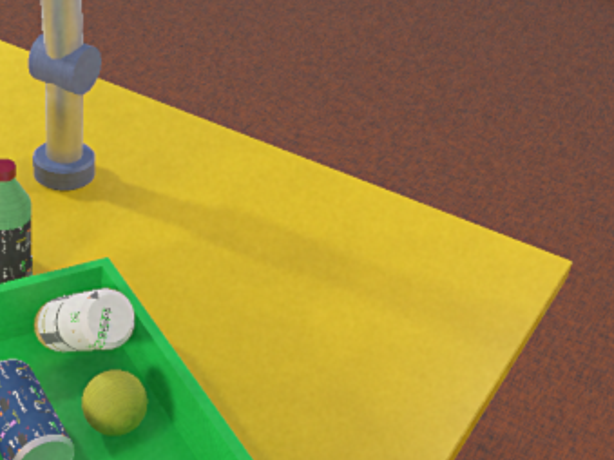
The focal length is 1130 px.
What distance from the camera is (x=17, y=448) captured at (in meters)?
1.061

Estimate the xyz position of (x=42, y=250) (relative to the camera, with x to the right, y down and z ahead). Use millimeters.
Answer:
(-332, 27, 1401)

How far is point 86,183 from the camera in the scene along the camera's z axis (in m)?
1.521

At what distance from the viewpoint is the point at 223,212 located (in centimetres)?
151.8

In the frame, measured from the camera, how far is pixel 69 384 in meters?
1.215

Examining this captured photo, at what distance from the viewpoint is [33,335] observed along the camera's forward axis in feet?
4.165

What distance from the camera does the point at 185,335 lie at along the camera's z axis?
1.309m

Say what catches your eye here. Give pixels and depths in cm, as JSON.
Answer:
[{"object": "can", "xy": [22, 422], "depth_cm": 107.6}]

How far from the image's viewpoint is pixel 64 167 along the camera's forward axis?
4.907 ft

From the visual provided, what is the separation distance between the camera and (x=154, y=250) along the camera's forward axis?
4.696ft
